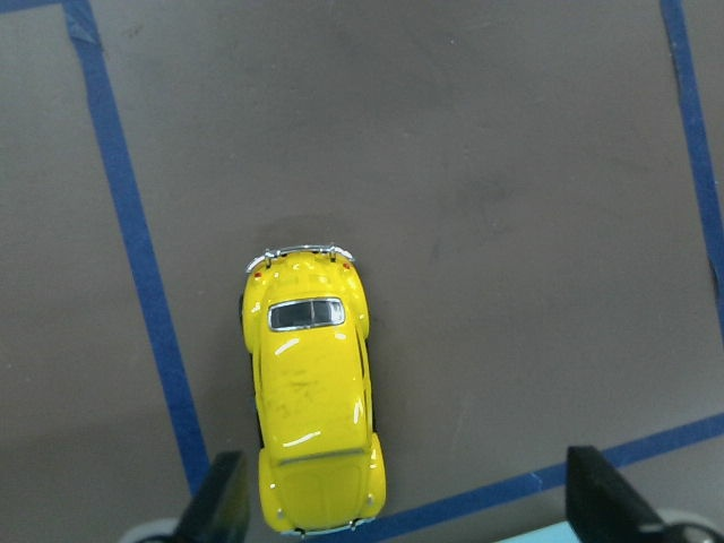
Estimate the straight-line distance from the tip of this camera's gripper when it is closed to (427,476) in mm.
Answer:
72

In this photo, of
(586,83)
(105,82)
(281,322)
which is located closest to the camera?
(281,322)

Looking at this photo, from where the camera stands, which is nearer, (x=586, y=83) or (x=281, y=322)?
(x=281, y=322)

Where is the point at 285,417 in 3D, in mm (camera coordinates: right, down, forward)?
(-27, 49, 177)

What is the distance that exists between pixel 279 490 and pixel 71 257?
0.390 ft

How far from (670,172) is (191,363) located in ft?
0.71

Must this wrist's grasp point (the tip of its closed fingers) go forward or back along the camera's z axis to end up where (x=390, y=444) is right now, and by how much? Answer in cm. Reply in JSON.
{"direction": "forward", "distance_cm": 6.1}

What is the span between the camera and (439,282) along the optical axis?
0.22 metres

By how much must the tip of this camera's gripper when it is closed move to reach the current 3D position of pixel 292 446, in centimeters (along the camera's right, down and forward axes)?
(-3.6, 0.2, 2.0)

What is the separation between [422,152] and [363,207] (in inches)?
1.31

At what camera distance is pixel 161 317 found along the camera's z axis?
0.683 feet

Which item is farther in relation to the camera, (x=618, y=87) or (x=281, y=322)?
(x=618, y=87)

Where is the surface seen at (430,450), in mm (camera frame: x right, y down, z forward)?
(28, 76, 223)

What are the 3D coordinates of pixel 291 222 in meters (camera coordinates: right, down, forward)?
(-0.029, -0.020, 0.212)

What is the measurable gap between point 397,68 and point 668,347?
16.9 cm

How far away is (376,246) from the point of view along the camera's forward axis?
0.22 meters

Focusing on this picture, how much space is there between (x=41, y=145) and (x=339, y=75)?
11.8 cm

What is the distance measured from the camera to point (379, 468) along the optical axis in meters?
0.20

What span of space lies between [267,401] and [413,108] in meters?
0.13

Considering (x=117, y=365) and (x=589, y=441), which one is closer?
(x=117, y=365)

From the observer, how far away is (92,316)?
20.5cm

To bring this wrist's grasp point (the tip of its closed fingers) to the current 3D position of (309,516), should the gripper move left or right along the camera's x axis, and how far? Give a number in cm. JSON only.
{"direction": "left", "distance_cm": 3.2}

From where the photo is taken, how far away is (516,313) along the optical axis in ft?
0.73

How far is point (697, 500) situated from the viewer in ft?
0.78

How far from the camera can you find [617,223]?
227 mm

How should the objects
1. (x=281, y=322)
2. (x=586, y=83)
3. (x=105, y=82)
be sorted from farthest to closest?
(x=586, y=83), (x=105, y=82), (x=281, y=322)

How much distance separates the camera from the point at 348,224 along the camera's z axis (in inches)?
8.45
